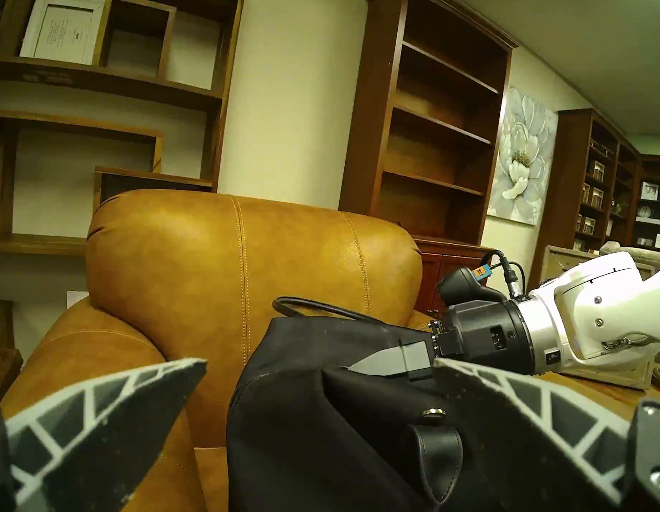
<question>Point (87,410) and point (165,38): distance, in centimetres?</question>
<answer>Roughly 152.9 centimetres in a straight line.</answer>
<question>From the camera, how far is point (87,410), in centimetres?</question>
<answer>About 6.5 centimetres from the camera.</answer>
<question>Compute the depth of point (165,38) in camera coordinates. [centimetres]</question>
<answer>I'd estimate 120.5 centimetres.</answer>
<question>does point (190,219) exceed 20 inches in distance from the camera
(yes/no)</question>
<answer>Yes</answer>
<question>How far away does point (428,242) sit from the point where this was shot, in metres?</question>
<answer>I'd say 1.870 metres.</answer>
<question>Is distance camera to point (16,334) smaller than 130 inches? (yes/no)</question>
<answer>Yes</answer>
